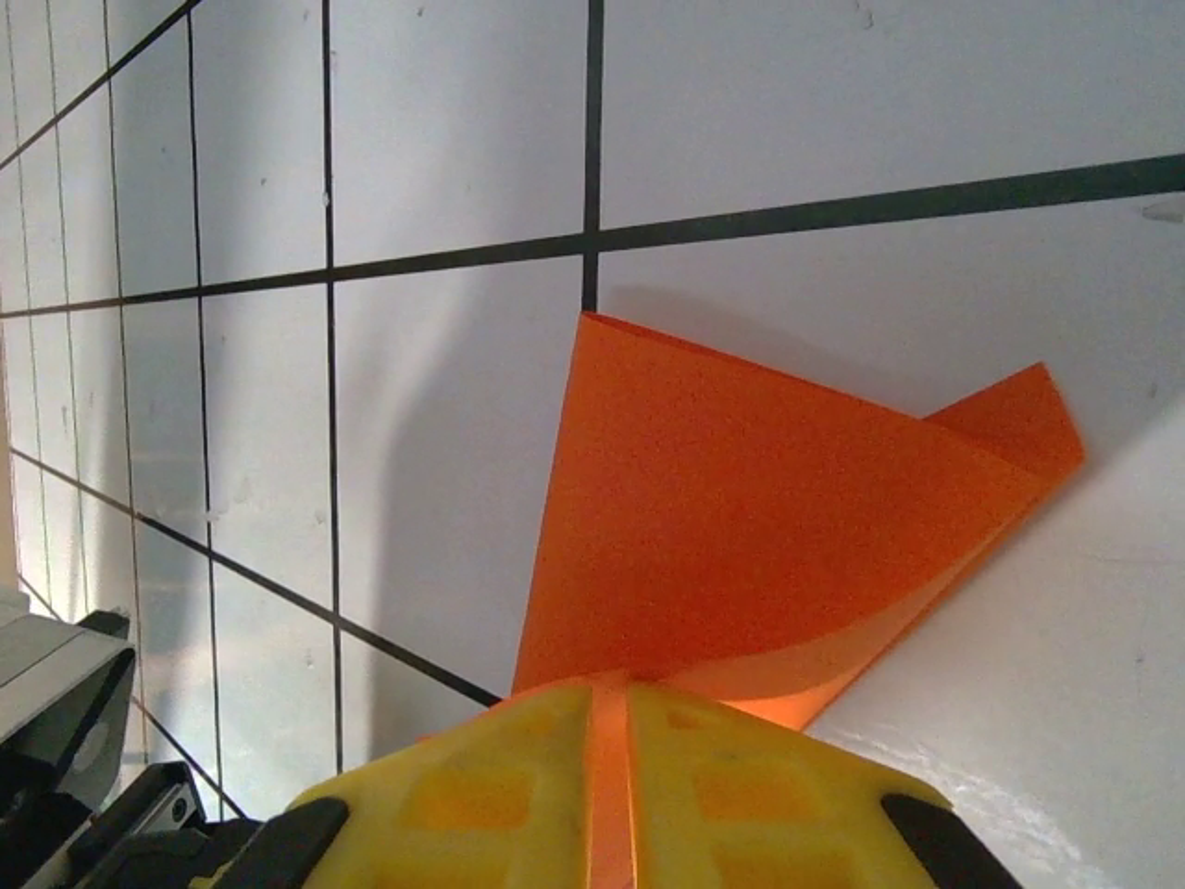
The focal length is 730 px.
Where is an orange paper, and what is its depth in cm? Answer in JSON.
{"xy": [754, 526], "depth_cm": 10.3}
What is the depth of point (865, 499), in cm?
9.4
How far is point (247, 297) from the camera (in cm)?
24.2
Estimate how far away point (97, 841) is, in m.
0.179
